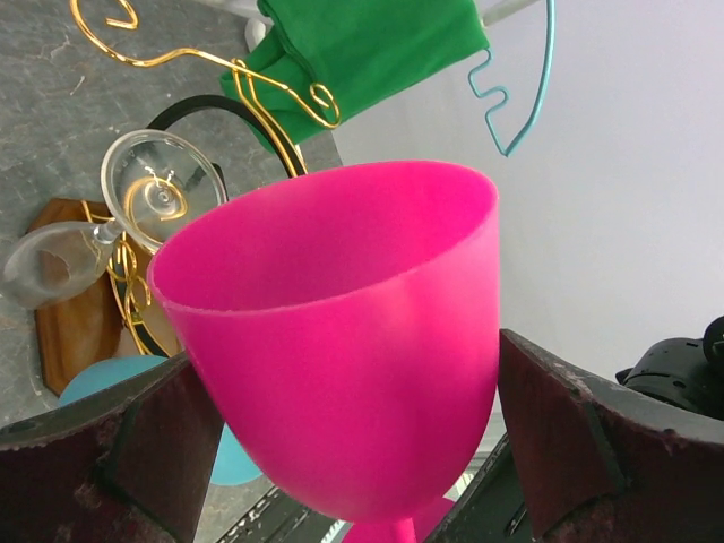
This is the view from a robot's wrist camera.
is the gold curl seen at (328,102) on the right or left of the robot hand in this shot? left
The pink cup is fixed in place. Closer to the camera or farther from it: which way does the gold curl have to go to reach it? closer
